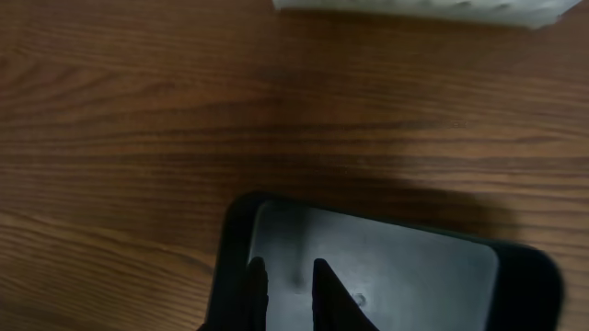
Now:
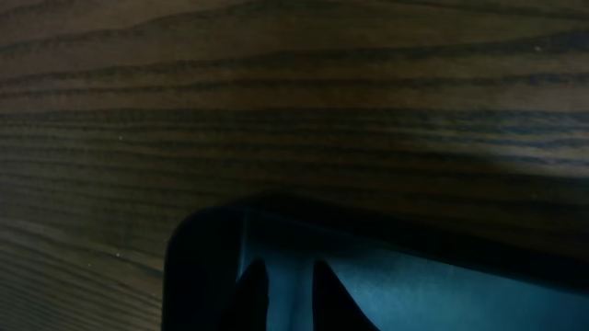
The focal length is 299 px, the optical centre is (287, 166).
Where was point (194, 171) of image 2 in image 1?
[223, 190]
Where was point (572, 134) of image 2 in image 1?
[425, 167]
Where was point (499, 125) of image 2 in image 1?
[390, 163]
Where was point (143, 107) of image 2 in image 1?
[193, 152]
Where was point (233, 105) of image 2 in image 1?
[249, 151]
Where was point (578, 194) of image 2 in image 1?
[432, 198]
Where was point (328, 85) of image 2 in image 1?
[302, 141]
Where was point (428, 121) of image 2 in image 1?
[355, 161]
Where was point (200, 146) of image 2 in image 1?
[228, 175]
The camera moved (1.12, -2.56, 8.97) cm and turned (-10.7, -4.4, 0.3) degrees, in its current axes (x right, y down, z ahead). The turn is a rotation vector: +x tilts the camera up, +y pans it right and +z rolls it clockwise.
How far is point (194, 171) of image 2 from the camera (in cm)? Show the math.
In image 1: (223, 190)
Lens distortion: small
With the camera's turn undone = (223, 190) rotated by (10.7, 4.4, -0.3) degrees = (247, 134)
Disparity in x = 247 - 194 = 53 px
Pixels from centre = 247 - 287 = -40 px
Depth = (focal length * move right - pixels from centre * move ahead) / disparity = (299 * 1.12 - (-40) * 8.97) / 53 = (334.88 - (-358.8)) / 53 = 693.68 / 53 = 13.1 cm
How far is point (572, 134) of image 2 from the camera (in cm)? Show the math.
In image 1: (425, 167)
Lens distortion: small
With the camera's turn undone = (425, 167) rotated by (10.7, 4.4, -0.3) degrees = (457, 109)
Disparity in x = 457 - 572 = -115 px
Pixels from centre = 457 - 287 = 170 px
Depth = (focal length * move right - pixels from centre * move ahead) / disparity = (299 * 1.12 - 170 * 8.97) / (-115) = (334.88 - 1524.9) / (-115) = -1190.02 / (-115) = 10.3 cm
